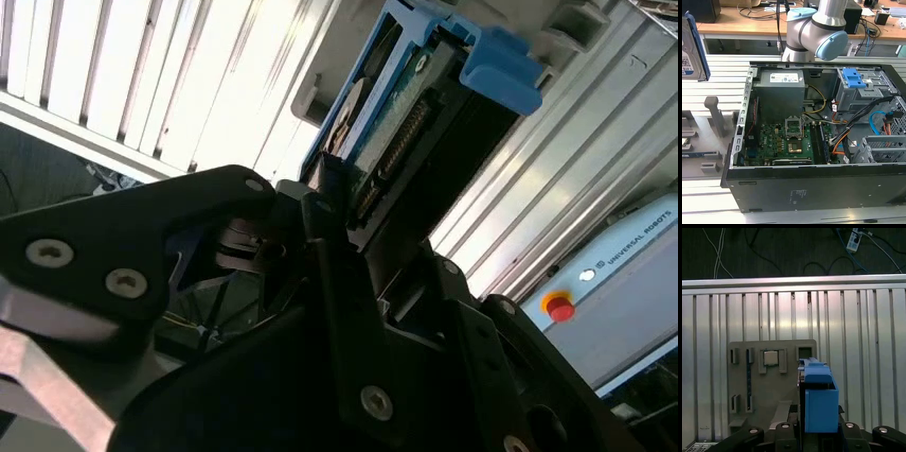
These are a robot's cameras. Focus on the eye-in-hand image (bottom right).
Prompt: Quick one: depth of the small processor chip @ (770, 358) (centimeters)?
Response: 42.9 centimeters

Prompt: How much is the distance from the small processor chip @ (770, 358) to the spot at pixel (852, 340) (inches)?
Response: 7.8 inches

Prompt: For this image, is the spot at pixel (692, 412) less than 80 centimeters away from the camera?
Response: yep

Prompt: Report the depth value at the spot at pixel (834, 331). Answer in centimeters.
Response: 44.6 centimeters

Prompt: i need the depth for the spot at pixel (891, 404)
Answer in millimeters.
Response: 430 millimeters

